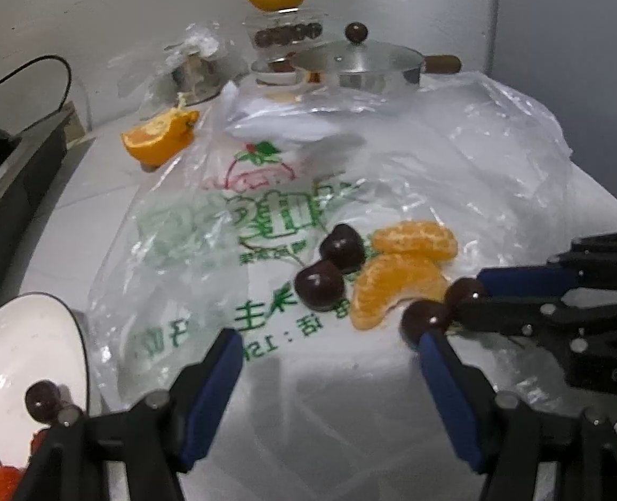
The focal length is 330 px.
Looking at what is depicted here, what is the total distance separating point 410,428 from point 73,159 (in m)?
0.579

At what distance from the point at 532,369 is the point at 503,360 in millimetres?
19

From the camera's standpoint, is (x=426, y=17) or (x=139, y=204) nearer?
(x=139, y=204)

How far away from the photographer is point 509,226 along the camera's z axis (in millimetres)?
196

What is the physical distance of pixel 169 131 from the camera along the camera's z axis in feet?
0.964

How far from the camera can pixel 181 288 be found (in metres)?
0.208

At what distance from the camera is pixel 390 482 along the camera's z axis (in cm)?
11.8

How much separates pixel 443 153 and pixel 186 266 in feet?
0.636

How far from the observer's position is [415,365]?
0.159m

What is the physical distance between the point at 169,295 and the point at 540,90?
598 mm

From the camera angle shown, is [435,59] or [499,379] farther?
[435,59]

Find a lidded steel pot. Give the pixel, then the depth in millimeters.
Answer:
(363, 64), 333 millimeters

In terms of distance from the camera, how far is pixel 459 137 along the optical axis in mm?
197

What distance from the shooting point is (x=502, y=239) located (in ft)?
0.632

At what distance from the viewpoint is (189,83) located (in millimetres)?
450

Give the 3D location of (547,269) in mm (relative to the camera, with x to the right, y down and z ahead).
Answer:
(125, 10, 138)

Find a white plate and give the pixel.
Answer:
(11,351)

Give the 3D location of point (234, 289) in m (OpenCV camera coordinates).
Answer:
(-0.048, 0.025, 0.207)

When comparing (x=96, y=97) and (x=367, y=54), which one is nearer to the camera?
(x=367, y=54)
